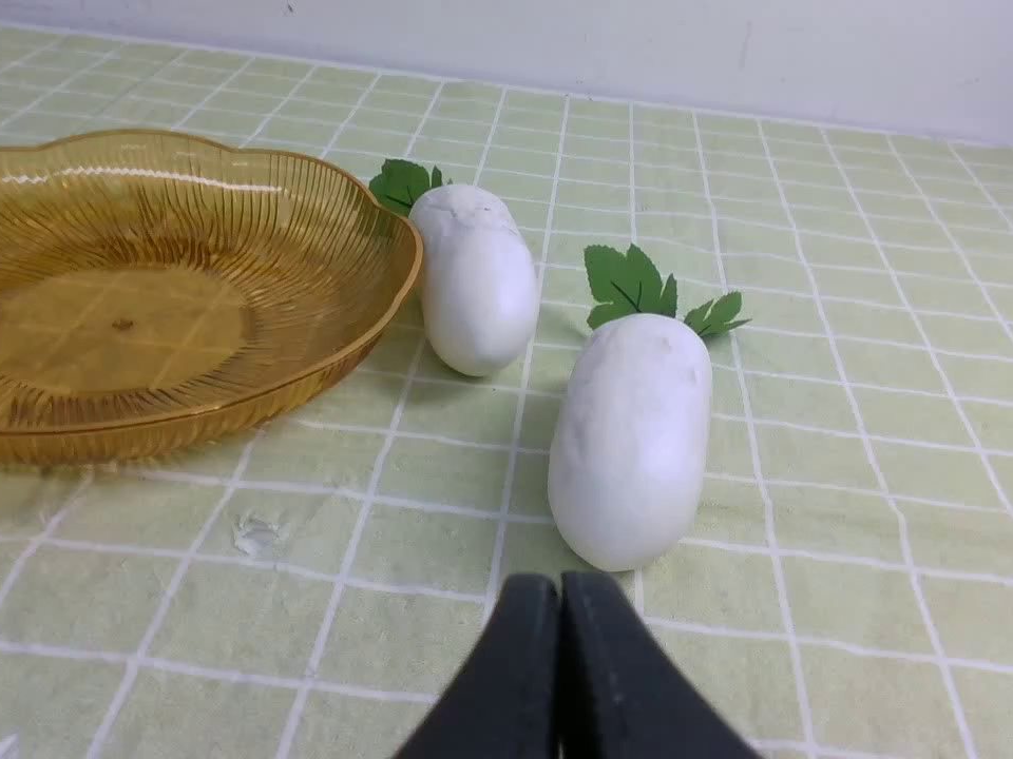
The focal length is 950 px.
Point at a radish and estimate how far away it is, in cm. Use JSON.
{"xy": [632, 425], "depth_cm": 32.3}
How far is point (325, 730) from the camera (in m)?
0.270
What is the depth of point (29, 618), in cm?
29.1
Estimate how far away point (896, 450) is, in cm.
40.6
